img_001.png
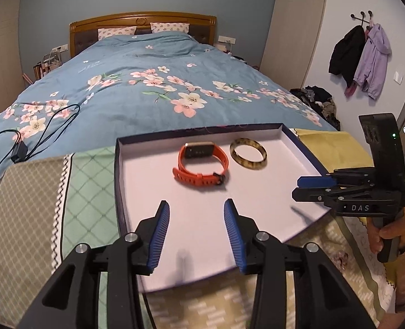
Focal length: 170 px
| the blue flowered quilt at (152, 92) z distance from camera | 19 inches |
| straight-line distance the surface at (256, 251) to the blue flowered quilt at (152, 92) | 20 inches |
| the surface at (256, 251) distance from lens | 3 inches |
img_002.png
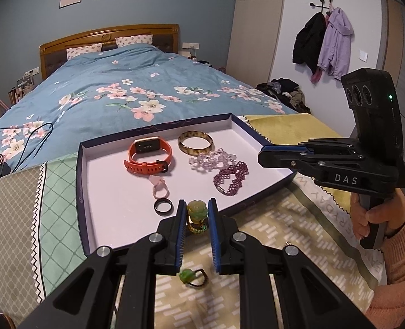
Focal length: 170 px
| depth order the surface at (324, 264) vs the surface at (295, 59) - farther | the surface at (295, 59) |
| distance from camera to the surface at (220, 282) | 6 inches |
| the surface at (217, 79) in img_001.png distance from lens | 33 inches |
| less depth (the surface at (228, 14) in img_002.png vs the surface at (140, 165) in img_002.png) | the surface at (140, 165) in img_002.png |
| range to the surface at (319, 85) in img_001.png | 56 inches |
